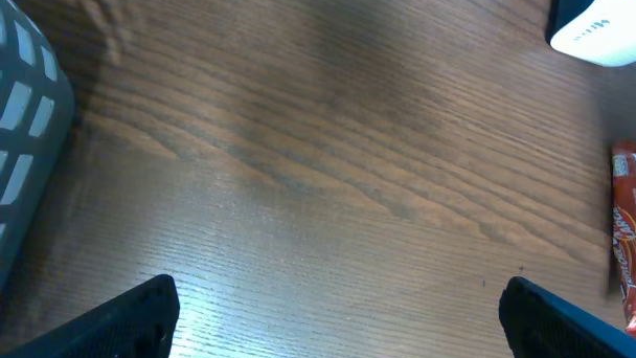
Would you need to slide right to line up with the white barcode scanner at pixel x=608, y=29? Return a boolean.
true
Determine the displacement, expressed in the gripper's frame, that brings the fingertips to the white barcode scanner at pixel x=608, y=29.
22.4 cm right, then 5.8 cm up, then 23.3 cm forward
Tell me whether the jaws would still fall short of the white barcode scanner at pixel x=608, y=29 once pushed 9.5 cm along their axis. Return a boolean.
true
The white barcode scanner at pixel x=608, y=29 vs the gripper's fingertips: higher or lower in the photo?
higher
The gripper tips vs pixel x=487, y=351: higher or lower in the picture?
higher
